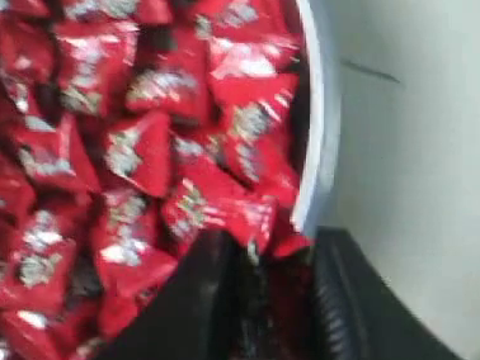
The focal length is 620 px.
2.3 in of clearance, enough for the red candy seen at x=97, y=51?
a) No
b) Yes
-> b
